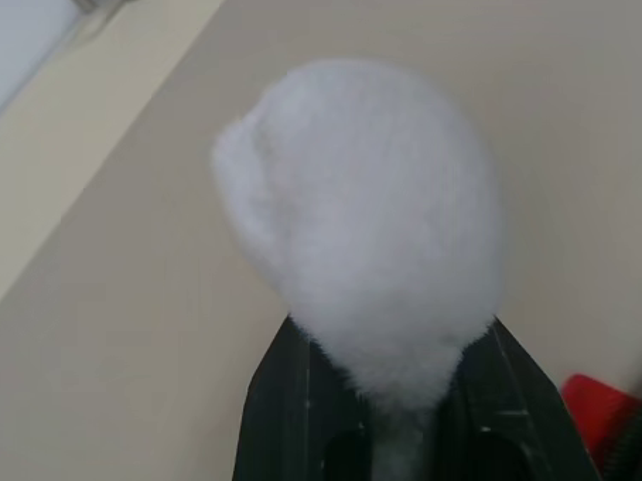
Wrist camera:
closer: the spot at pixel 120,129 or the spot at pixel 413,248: the spot at pixel 413,248
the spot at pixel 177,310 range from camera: 246 mm
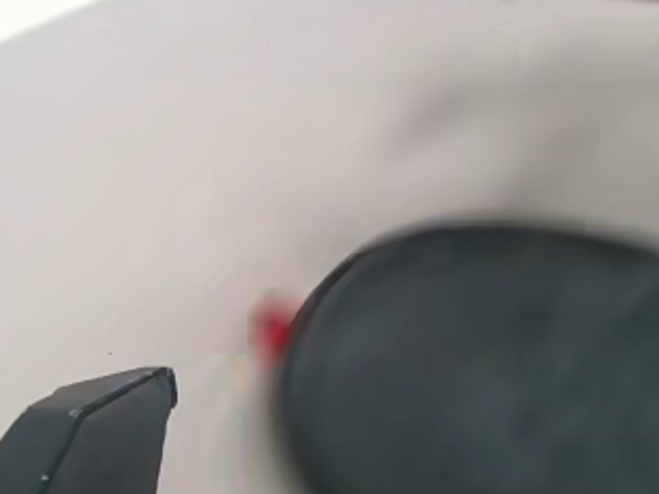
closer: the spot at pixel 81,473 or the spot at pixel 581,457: the spot at pixel 81,473
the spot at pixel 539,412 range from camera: 281 mm
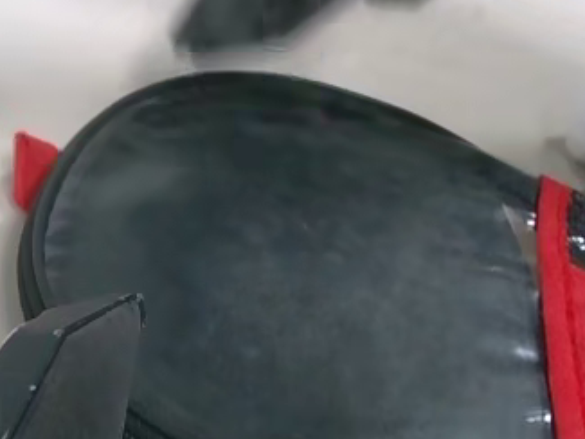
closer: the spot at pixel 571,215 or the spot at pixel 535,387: the spot at pixel 535,387
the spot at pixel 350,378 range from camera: 204 mm
